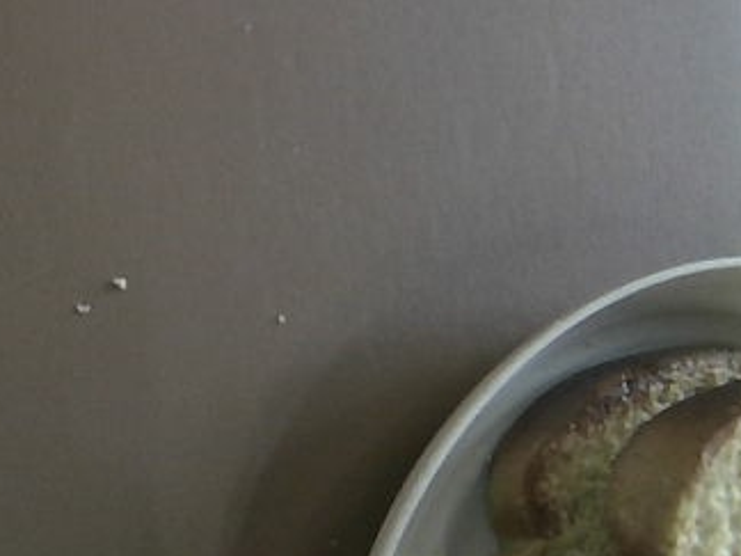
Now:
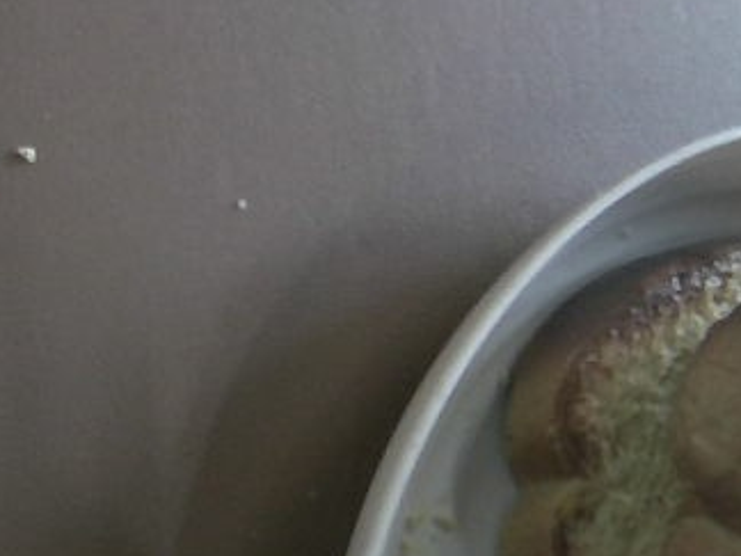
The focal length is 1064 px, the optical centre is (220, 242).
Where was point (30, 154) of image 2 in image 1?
[123, 283]
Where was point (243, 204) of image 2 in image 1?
[282, 319]
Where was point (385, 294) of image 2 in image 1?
[393, 389]
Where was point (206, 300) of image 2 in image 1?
[253, 393]
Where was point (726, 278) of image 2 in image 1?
[668, 383]
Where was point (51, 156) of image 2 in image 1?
[138, 285]
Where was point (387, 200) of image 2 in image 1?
[396, 315]
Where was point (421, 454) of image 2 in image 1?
[415, 517]
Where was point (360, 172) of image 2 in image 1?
[374, 294]
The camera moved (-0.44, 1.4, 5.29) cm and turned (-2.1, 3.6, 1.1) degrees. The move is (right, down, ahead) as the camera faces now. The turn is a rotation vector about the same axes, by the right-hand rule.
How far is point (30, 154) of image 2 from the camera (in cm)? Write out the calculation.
Match in image 1: (123, 283)
Lens distortion: small
Without the rotation = (123, 283) rotated by (2.1, -3.6, -1.1) degrees = (56, 247)
Shift in y = 247 - 154 = 93 px
Pixels from centre = 247 - 242 = 5 px
Depth = (focal length * move down - pixels from centre * move ahead) / shift = (1064 * 1.4 - 5 * 5.29) / 93 = (1489.6 - 26.45) / 93 = 1463.15 / 93 = 15.7 cm
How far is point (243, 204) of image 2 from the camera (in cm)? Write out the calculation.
Match in image 1: (282, 319)
Lens distortion: small
Without the rotation = (282, 319) rotated by (2.1, -3.6, -1.1) degrees = (216, 279)
Shift in y = 279 - 204 = 75 px
Pixels from centre = 279 - 242 = 37 px
Depth = (focal length * move down - pixels from centre * move ahead) / shift = (1064 * 1.4 - 37 * 5.29) / 75 = (1489.6 - 195.73) / 75 = 1293.87 / 75 = 17.3 cm
